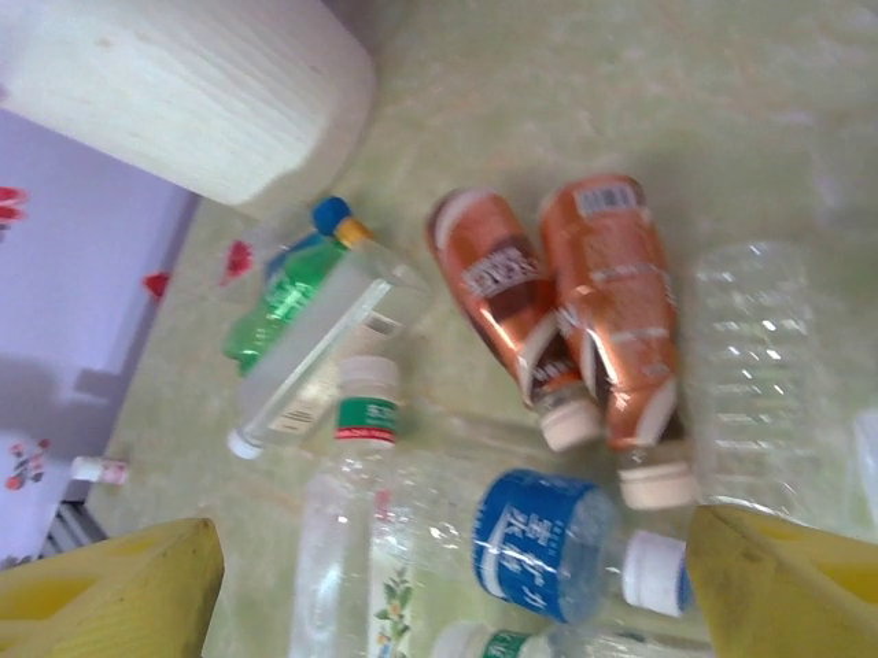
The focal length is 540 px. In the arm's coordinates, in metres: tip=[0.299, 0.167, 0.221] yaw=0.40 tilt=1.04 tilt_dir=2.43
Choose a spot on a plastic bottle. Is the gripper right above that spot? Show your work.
Plastic bottle: pixel (495, 274)
Spot straight below the gripper: (727, 560)
Error right in the image ~ -0.074 m
Error up in the image ~ 0.149 m
Image right, in the arm's axes = (cos(yaw), sin(yaw)) = (cos(0.40), sin(0.40)) = (0.921, 0.389)
Image up, in the arm's axes = (-sin(yaw), cos(yaw)) = (-0.389, 0.921)
Move = error right * image right + error up * image up = -0.074 * (0.921, 0.389) + 0.149 * (-0.389, 0.921) = (-0.126, 0.108) m
Target = tip + move = (0.299, 0.167) + (-0.126, 0.108) = (0.173, 0.275) m
Distance to move = sqrt((-0.126)**2 + 0.108**2) = 0.166 m
Lined up (within 0.02 m)? 0.166 >= 0.02, so no
